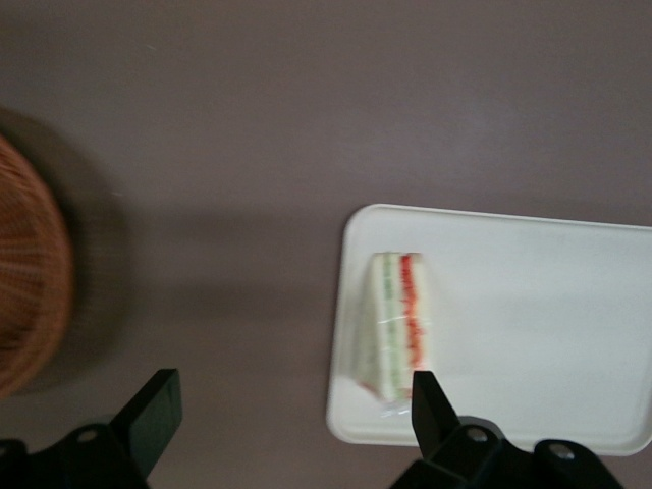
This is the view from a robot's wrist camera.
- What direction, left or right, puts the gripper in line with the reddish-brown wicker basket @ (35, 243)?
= left
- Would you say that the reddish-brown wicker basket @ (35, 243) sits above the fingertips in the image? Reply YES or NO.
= YES
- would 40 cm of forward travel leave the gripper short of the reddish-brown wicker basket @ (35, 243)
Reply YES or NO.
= NO
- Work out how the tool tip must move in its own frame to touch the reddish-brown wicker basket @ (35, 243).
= 26.6 cm to the left / 2.2 cm up / 21.8 cm forward
